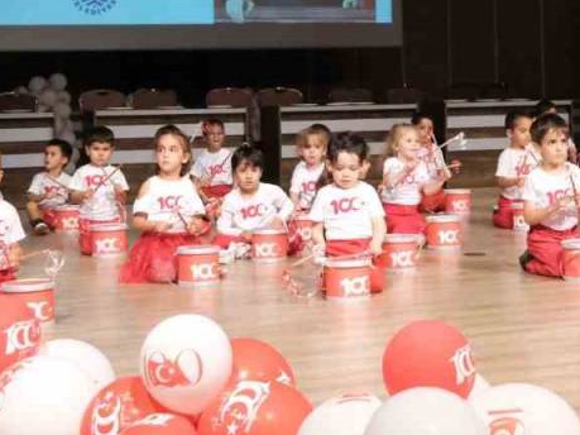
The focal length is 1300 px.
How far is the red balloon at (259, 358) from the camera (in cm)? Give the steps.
Edges: (231, 368), (295, 374)
Physical span ≈ 16.2 cm
Span in the image = √((295 - 231)² + (374 - 368)²) = 64 px
Depth = focal length · physical span / span in the image = 1300 · 16.2 / 64 = 329.1 cm
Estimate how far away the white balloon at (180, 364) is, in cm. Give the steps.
Edges: (186, 313), (186, 415)
Physical span ≈ 24.0 cm
Span in the image = 415 - 313 = 102 px
Depth = focal length · physical span / span in the image = 1300 · 24.0 / 102 = 305.9 cm
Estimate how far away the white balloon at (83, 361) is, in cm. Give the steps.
Edges: (47, 340), (113, 381)
Physical span ≈ 20.8 cm
Span in the image = √((113 - 47)² + (381 - 340)²) = 78 px
Depth = focal length · physical span / span in the image = 1300 · 20.8 / 78 = 346.7 cm
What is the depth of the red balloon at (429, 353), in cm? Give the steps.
Edges: (380, 367), (475, 367)
Physical span ≈ 22.8 cm
Span in the image = 475 - 380 = 95 px
Depth = focal length · physical span / span in the image = 1300 · 22.8 / 95 = 312.0 cm
